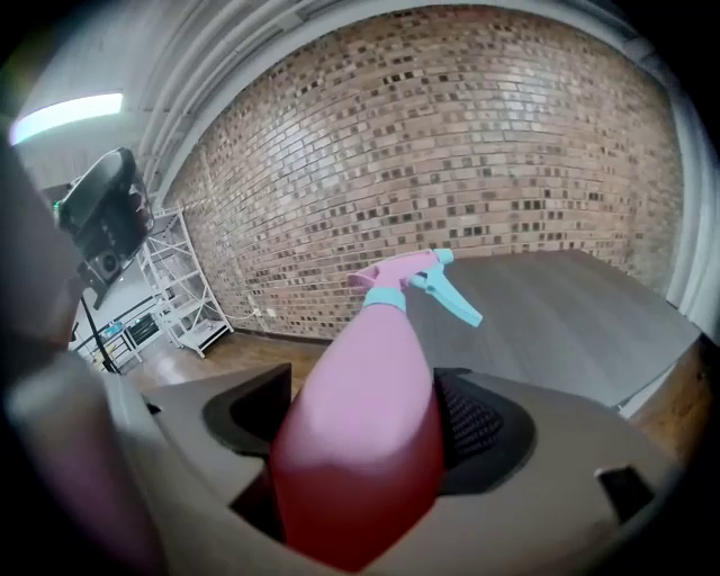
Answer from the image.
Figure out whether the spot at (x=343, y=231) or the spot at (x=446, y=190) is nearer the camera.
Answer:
the spot at (x=446, y=190)
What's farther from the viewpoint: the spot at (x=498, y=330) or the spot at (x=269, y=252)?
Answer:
the spot at (x=269, y=252)
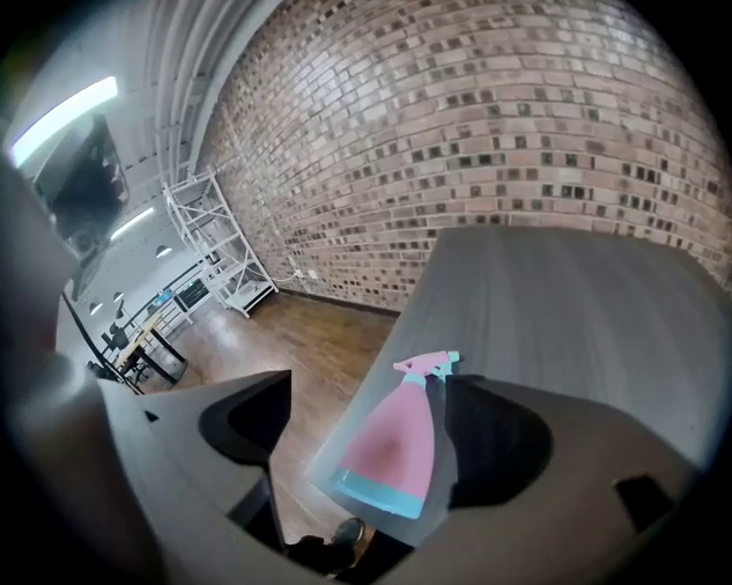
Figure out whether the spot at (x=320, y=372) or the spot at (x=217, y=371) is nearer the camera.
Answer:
the spot at (x=320, y=372)
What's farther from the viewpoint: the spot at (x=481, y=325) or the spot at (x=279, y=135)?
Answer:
the spot at (x=279, y=135)
